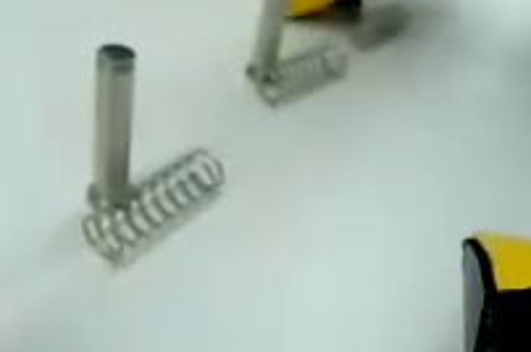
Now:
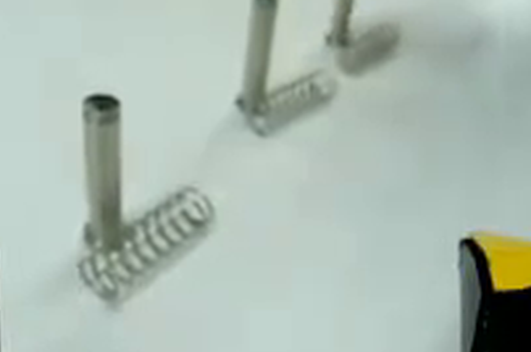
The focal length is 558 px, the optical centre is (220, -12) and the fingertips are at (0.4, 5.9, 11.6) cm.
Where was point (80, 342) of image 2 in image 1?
[82, 305]
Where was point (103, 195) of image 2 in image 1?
[111, 154]
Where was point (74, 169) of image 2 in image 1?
[81, 127]
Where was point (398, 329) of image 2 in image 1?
[399, 309]
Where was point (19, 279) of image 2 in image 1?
[20, 238]
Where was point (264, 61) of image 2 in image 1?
[276, 30]
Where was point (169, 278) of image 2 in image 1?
[176, 240]
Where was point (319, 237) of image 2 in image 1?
[328, 208]
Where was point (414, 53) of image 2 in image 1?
[422, 34]
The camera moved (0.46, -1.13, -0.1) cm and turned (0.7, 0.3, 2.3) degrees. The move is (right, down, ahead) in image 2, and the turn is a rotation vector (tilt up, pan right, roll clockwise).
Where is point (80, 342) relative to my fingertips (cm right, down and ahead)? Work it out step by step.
Match in image 1: (82, 305)
Lens distortion: too large to triangulate
Estimated depth ≈ 13.8 cm
Right of the camera ≈ -4.2 cm
Down from the camera ≈ 10.6 cm
From the fingertips = (right, down, depth) - fingertips = (-4.2, 10.6, 13.8) - (0.4, 5.9, 11.6) = (-4.6, 4.7, 2.2) cm
Between the fingers? no
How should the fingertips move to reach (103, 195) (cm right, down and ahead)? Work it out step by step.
Match in image 1: (111, 154)
Lens distortion: too large to triangulate
Estimated depth ≈ 16.7 cm
Right of the camera ≈ -3.7 cm
Down from the camera ≈ 6.6 cm
From the fingertips = (right, down, depth) - fingertips = (-3.7, 6.6, 16.7) - (0.4, 5.9, 11.6) = (-4.1, 0.7, 5.1) cm
Between the fingers? no
